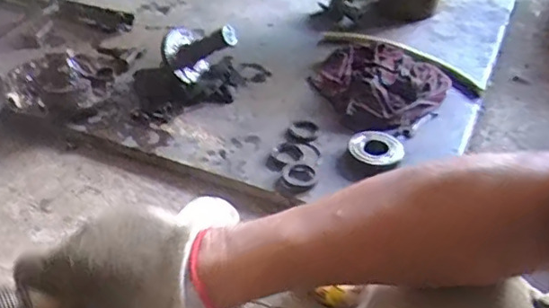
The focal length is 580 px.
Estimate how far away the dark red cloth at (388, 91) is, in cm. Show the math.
Endpoints: (308, 80), (451, 81)
True size ≈ 32.8 cm
Size in pixels = √((451 - 308)² + (81 - 80)²) = 143 px
Depth = focal length × true size / size in pixels = 580 × 32.8 / 143 = 133.0 cm
